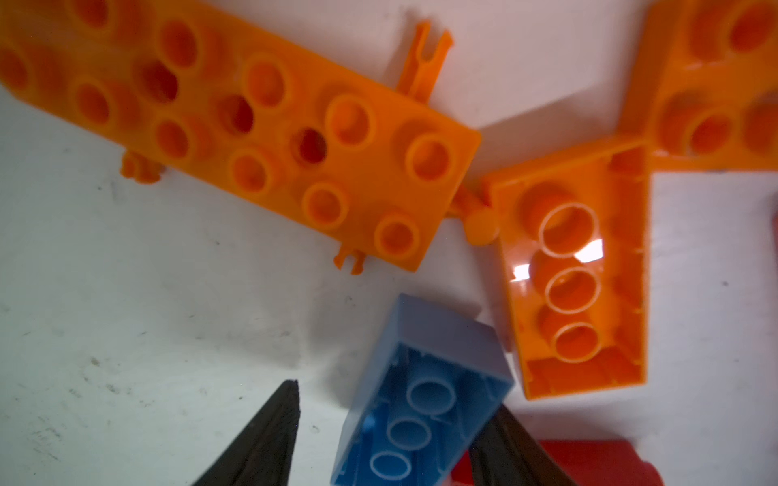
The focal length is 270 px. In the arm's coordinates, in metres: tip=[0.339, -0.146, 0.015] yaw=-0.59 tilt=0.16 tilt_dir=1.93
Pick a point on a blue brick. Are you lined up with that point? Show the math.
Blue brick: pixel (417, 400)
Going straight down, the gripper lands at: (381, 397)
Offset right in the image ≈ 0.011 m
Offset up in the image ≈ 0.016 m
Image right, in the arm's axes = (cos(yaw), sin(yaw)) = (cos(-0.59), sin(-0.59)) = (0.831, -0.556)
Image up, in the arm's axes = (-sin(yaw), cos(yaw)) = (0.556, 0.831)
Move = offset right * image right + offset up * image up = 0.011 * (0.831, -0.556) + 0.016 * (0.556, 0.831) = (0.018, 0.007) m
Target = tip + move = (0.339, -0.146) + (0.018, 0.007) = (0.357, -0.139) m
Length of the move = sqrt(0.018^2 + 0.007^2) = 0.019 m
Lined up (within 0.02 m)? 0.019 < 0.02, so yes
